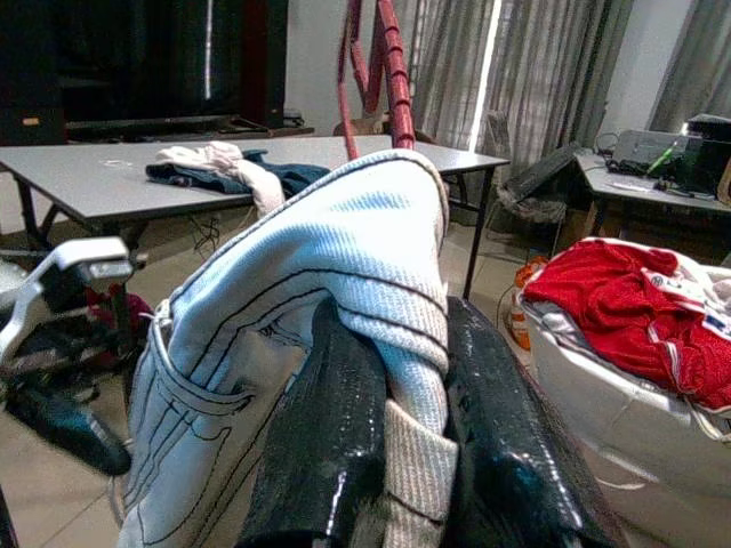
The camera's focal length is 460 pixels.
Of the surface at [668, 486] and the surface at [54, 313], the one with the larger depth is the surface at [668, 486].
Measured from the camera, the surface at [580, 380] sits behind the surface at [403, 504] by 52 cm.
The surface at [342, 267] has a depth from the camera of 8 cm.
